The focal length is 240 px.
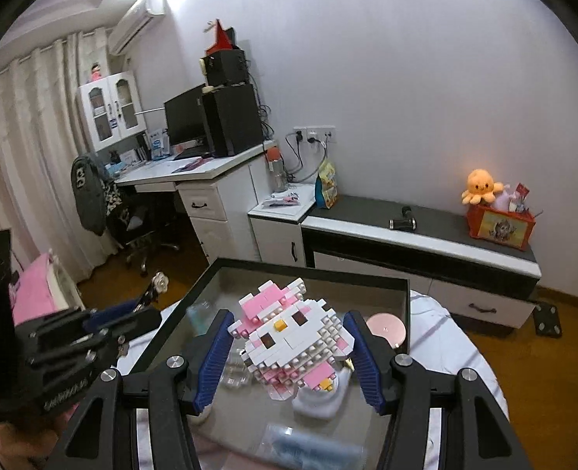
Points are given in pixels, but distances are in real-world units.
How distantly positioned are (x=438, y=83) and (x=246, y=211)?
1.159 metres

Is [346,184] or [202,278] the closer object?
[202,278]

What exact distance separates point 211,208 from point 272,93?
0.735m

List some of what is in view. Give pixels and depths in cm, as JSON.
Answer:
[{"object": "pink-and-white brick cat", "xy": [291, 338], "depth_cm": 8.6}]

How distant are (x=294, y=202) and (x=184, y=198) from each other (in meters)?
0.577

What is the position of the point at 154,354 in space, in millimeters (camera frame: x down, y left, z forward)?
(142, 165, 232)

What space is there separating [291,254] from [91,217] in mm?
1381

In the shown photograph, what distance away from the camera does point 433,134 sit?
909 mm

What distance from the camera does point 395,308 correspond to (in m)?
0.276

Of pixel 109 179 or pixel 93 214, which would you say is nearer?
pixel 93 214

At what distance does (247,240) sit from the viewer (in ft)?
4.217

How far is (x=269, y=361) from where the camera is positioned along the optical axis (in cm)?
8.1

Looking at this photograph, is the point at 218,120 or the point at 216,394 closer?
the point at 216,394

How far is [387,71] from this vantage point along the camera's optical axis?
855 millimetres

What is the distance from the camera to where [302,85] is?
1.096 meters

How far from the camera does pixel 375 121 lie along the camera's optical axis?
1.030m

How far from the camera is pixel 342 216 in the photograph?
113.0cm

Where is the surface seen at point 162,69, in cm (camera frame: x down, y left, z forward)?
(-139.6, 102.3, 142.1)
